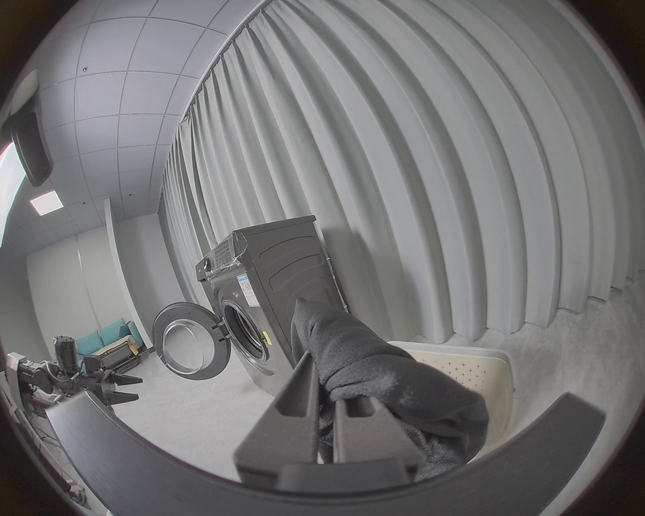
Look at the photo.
(1) With the spot at (292, 280) as zero, what's the depth of the spot at (258, 194)?
[A] 91.3 centimeters
[B] 52.3 centimeters
Solution: B
(2) What is the depth value of the spot at (325, 108)?
[A] 125.4 centimeters
[B] 72.4 centimeters
[C] 217.0 centimeters
Solution: B
(3) In this picture, how far from the camera is the spot at (249, 302)?
[A] 29.1 centimeters
[B] 96.8 centimeters
[C] 53.1 centimeters
Solution: C
(4) Say which is more distant from the camera: the spot at (184, 203) or the spot at (338, 120).
[A] the spot at (338, 120)
[B] the spot at (184, 203)
Solution: B
(5) Guess how far the spot at (245, 122) is from the lens.
[A] 105.3 centimeters
[B] 51.2 centimeters
Solution: A
